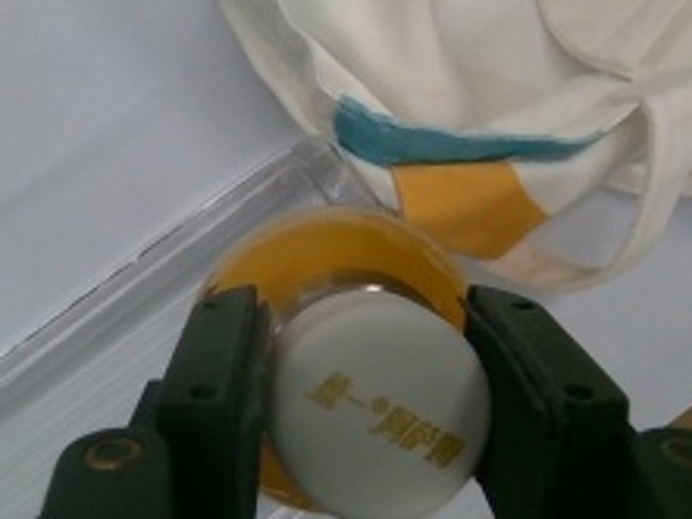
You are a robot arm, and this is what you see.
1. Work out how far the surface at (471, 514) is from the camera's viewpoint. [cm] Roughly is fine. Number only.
33
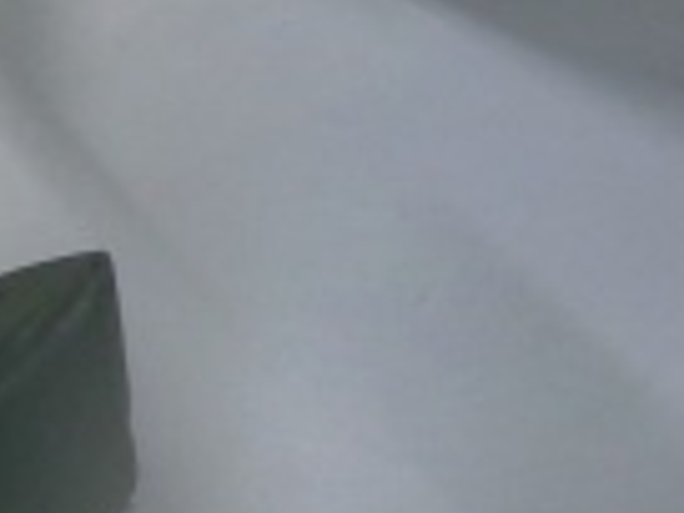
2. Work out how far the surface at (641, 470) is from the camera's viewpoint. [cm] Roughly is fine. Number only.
13
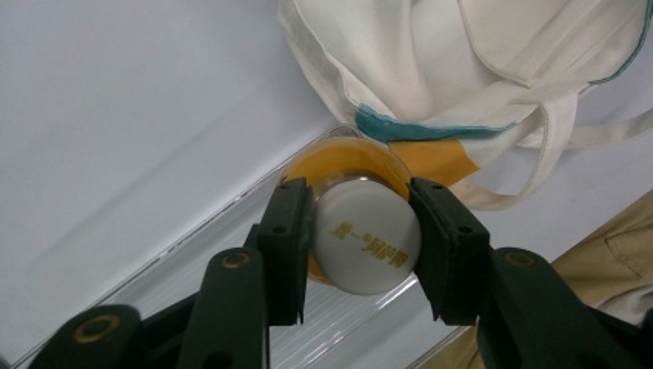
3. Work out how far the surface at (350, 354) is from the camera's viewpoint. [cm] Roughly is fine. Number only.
29
